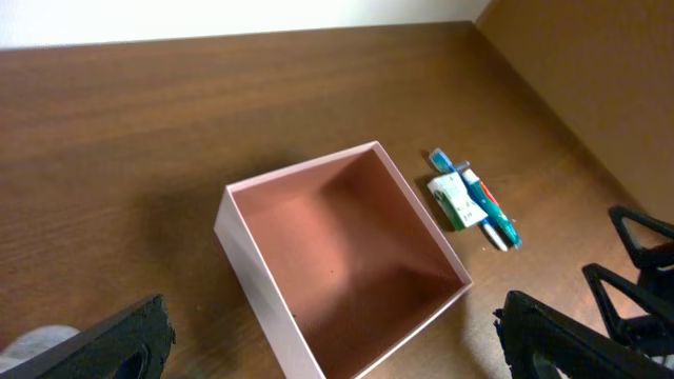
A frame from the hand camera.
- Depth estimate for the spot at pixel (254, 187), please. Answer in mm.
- 323mm
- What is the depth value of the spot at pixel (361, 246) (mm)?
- 433mm
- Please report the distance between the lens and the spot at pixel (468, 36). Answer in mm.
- 883mm
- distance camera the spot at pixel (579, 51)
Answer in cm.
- 78.2cm
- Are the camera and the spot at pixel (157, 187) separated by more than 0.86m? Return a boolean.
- false
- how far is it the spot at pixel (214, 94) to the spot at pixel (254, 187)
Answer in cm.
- 21.2cm
